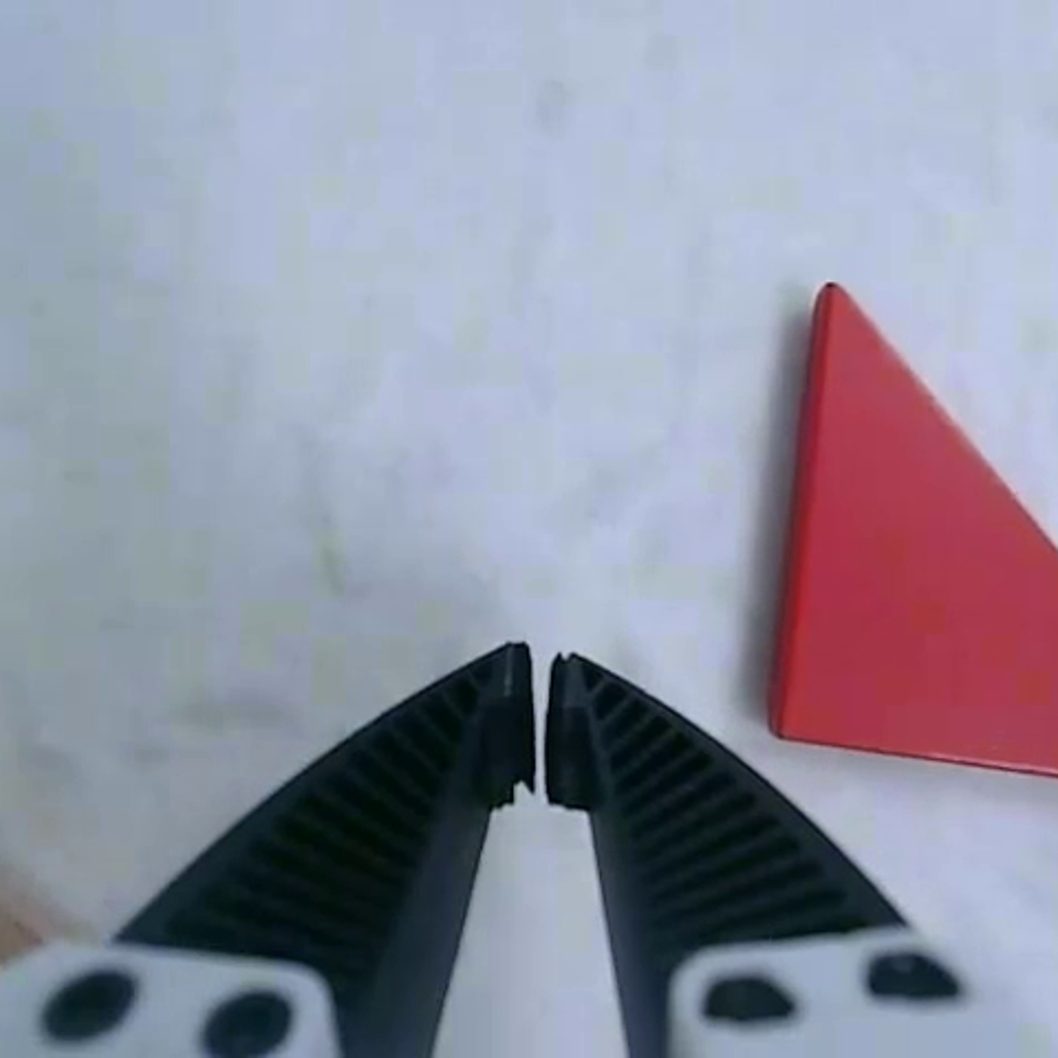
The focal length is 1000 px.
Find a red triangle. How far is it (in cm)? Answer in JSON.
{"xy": [944, 594], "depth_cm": 14.6}
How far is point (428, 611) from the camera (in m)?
0.154
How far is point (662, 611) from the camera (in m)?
0.152
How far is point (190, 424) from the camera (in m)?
0.159
